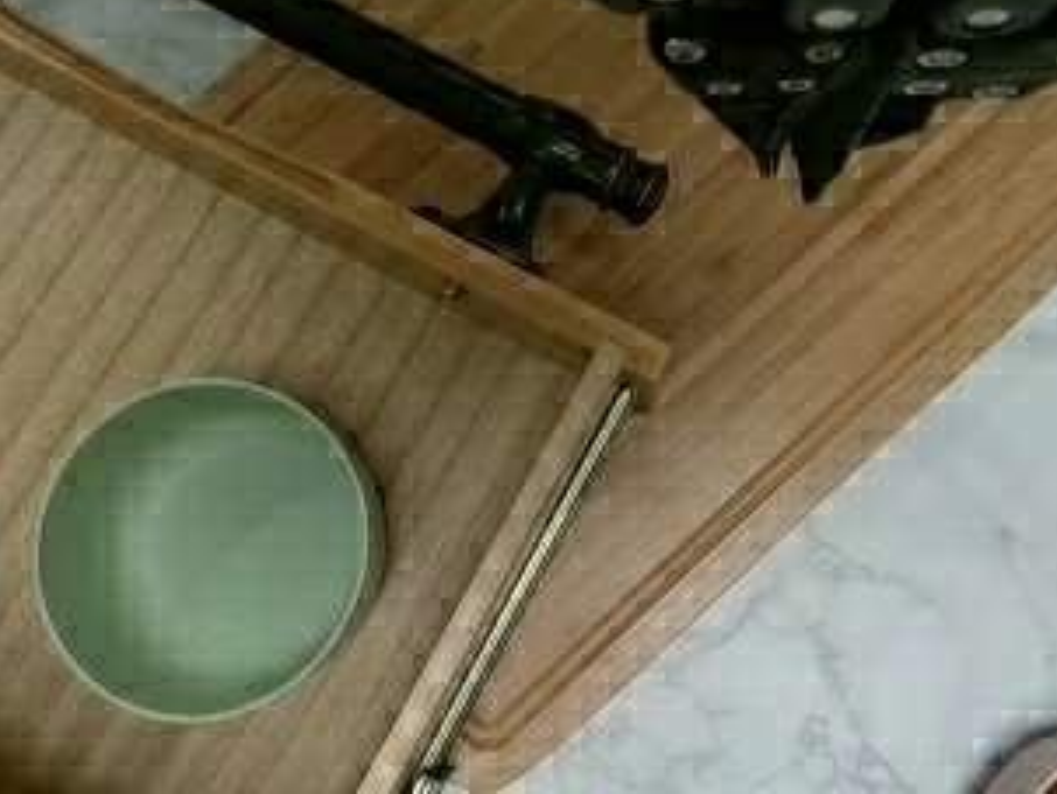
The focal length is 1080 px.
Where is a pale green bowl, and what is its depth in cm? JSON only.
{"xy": [201, 540], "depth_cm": 40.9}
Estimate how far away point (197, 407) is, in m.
0.393
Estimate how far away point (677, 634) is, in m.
0.417
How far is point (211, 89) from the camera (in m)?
0.459
